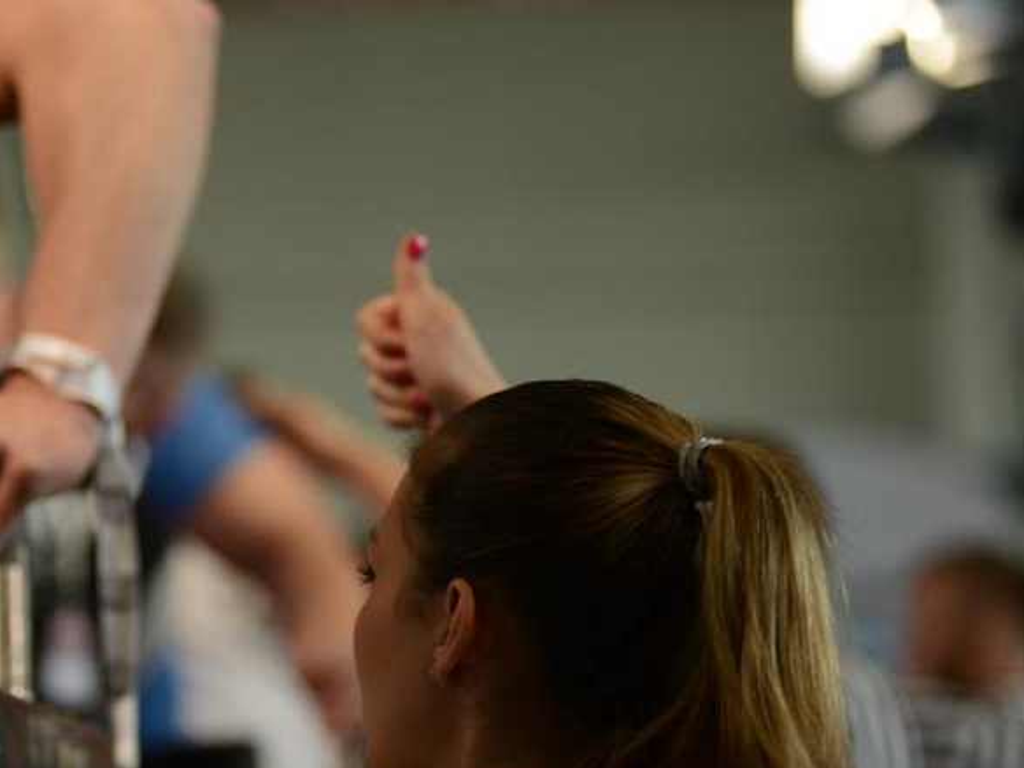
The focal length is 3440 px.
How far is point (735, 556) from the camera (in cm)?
176.6
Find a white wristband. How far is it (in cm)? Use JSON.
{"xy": [69, 374], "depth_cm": 204.0}
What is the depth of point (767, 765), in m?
1.760
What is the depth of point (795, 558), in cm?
177.8
